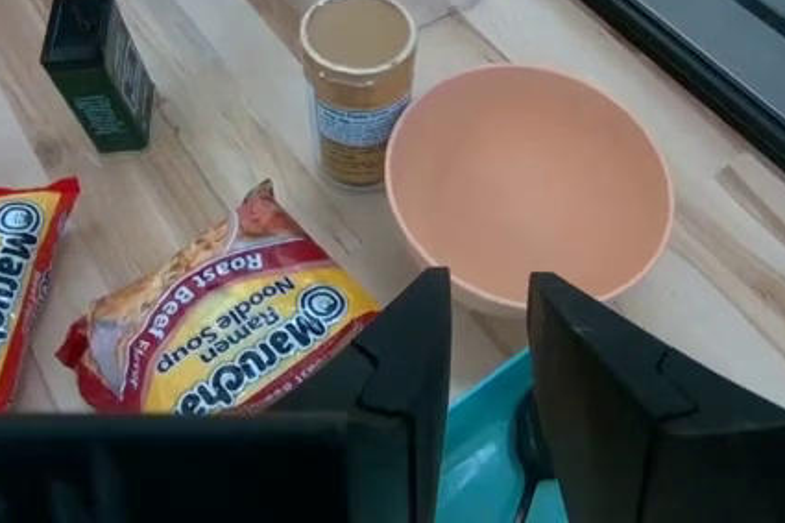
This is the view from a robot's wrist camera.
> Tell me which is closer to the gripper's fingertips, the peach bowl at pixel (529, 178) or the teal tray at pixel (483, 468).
The teal tray
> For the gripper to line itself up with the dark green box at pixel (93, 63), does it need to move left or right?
Left
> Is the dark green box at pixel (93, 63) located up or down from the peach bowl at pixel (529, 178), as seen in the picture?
Up
